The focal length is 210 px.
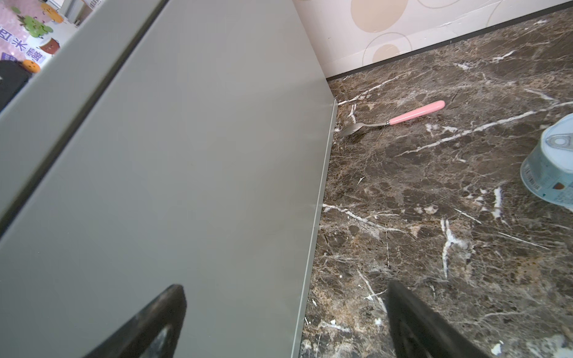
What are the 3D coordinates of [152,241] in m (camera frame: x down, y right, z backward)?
(0.041, -0.094, -0.143)

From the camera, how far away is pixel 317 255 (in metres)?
0.352

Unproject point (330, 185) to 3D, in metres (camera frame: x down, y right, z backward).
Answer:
(0.012, 0.085, -0.397)

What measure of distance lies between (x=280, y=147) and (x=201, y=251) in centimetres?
15.7

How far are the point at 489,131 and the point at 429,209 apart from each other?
0.138 metres

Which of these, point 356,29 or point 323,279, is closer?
point 323,279

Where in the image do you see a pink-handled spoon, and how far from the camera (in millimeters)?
(405, 117), 365 millimeters

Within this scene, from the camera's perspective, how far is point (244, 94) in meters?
0.223

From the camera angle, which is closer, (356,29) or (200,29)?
(200,29)

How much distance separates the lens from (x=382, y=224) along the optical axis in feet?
1.055

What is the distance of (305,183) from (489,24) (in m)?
0.446

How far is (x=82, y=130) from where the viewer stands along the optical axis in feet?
0.372

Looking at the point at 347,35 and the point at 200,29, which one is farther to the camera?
the point at 347,35

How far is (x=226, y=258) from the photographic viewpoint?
200 millimetres

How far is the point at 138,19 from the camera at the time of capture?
0.448 feet

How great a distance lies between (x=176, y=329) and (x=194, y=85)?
16.1cm

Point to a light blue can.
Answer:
(555,160)

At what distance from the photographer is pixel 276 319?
0.268 metres

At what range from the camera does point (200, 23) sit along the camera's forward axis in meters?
0.177
